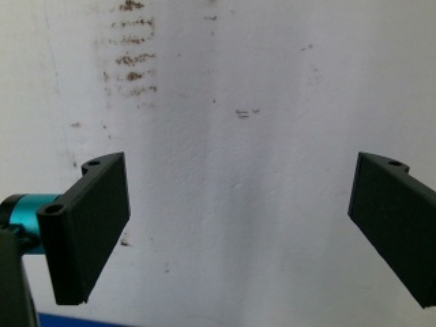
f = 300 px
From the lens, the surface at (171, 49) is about 198 millimeters away.
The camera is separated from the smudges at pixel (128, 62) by 204 millimeters.
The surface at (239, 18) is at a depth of 188 millimeters.
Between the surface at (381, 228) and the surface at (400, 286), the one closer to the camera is the surface at (381, 228).
